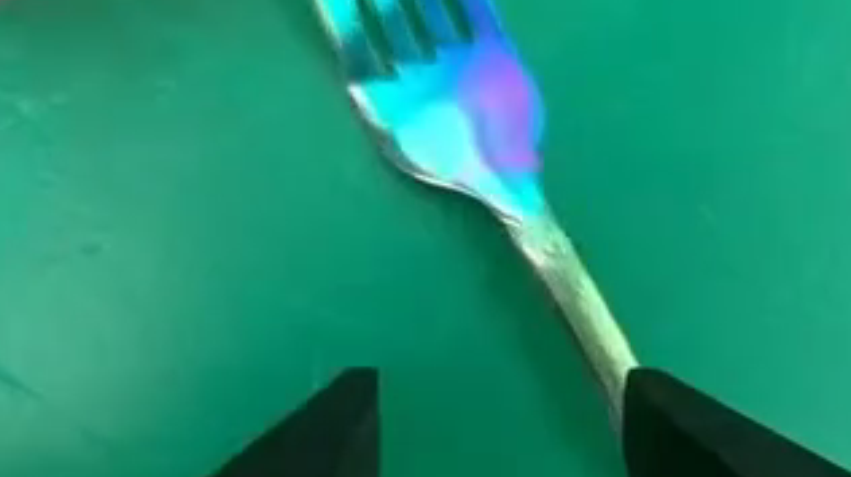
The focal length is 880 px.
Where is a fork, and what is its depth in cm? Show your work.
Location: (443, 84)
Endpoints: (367, 121), (521, 63)
Span in pixels = sqrt((521 - 367)^2 + (121 - 63)^2) = 165 px
True span: about 2.3 cm
Distance from the camera = focal length * true span / span in pixels = 880 * 2.3 / 165 = 12.3 cm
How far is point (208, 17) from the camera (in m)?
0.12
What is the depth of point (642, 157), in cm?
13.1
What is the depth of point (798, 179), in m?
0.13
